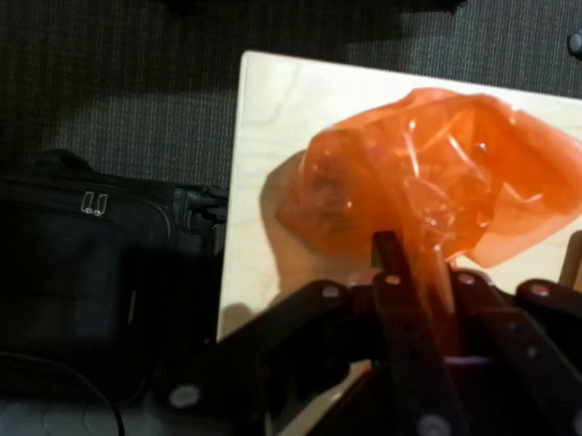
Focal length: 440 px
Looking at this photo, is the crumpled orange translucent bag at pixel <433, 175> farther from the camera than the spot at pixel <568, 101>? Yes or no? No
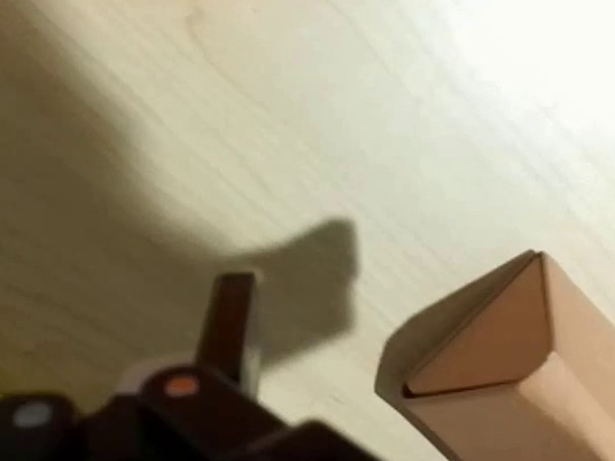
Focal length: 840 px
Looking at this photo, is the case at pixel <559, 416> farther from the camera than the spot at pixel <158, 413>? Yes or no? Yes
